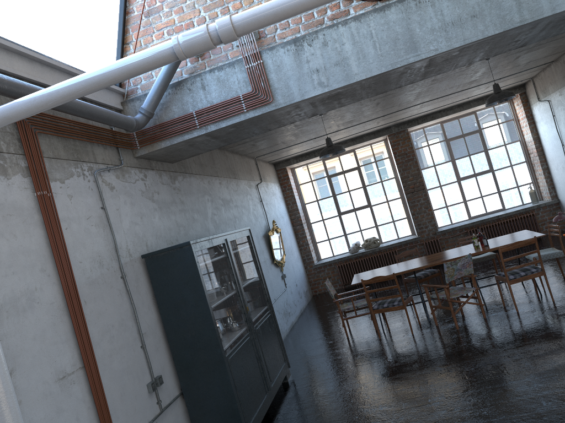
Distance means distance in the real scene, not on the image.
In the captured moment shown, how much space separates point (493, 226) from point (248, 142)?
7093mm

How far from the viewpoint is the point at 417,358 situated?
21.0 feet

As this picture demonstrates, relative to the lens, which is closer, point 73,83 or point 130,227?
point 73,83

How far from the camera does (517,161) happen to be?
13.4 m

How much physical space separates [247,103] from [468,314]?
4.91 metres

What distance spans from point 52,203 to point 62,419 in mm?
1661

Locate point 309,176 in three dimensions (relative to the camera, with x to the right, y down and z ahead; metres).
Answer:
(0.79, -1.04, 14.50)

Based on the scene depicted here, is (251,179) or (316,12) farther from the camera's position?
(251,179)

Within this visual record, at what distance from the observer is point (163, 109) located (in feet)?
18.4

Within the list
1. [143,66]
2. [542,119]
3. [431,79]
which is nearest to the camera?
[143,66]

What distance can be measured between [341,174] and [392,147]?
5.79ft

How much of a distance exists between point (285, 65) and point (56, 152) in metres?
2.51

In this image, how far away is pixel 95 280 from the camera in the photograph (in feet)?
14.2

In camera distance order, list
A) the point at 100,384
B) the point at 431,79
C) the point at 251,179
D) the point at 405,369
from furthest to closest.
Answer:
the point at 251,179 > the point at 431,79 > the point at 405,369 > the point at 100,384

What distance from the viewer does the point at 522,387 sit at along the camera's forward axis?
4.78m

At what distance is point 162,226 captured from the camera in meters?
5.91

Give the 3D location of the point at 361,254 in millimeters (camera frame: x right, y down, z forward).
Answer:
(2156, 1173, 13418)

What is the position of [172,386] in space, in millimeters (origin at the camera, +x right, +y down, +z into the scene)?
(-1136, 1817, 5074)

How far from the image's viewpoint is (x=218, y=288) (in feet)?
18.1

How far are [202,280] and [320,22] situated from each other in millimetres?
3056

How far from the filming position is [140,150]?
18.6ft

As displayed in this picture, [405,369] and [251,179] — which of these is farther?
[251,179]

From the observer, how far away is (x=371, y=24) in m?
5.13
